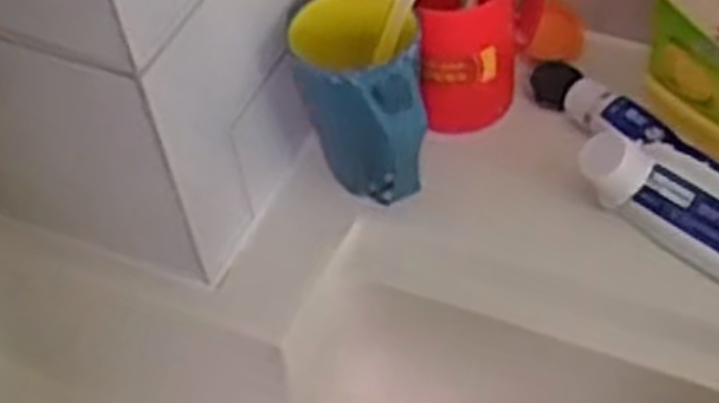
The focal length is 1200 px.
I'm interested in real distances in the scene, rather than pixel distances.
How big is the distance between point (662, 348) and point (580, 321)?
49mm

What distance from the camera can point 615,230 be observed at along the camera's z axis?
711mm

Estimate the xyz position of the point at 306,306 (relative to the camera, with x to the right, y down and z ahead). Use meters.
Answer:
(-0.032, 0.064, 0.736)

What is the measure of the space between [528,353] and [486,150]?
5.37 inches

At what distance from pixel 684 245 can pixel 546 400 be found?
123 millimetres

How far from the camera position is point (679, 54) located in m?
0.691

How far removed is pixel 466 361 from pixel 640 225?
0.438 ft

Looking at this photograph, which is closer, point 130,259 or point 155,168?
point 155,168

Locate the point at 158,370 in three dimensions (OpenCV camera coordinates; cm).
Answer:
(-12.7, 10.7, 76.1)

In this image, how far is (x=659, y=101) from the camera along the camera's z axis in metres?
0.730

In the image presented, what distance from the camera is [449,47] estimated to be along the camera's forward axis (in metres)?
0.725

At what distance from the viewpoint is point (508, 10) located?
734 millimetres

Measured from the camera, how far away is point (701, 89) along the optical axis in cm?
69.2

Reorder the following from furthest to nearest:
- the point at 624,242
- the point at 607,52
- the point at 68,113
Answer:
the point at 607,52, the point at 624,242, the point at 68,113

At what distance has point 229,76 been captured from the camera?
2.444ft

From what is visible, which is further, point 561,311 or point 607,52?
point 607,52

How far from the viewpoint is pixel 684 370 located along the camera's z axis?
0.654m

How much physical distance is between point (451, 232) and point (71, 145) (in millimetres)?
225

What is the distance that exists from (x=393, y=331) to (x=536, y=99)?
0.185 m

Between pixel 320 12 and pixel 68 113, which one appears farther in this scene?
pixel 320 12

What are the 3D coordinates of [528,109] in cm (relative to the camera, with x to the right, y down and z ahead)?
(11.0, -6.0, 78.1)

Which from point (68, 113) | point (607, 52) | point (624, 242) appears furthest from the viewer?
point (607, 52)

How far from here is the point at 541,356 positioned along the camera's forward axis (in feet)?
2.284
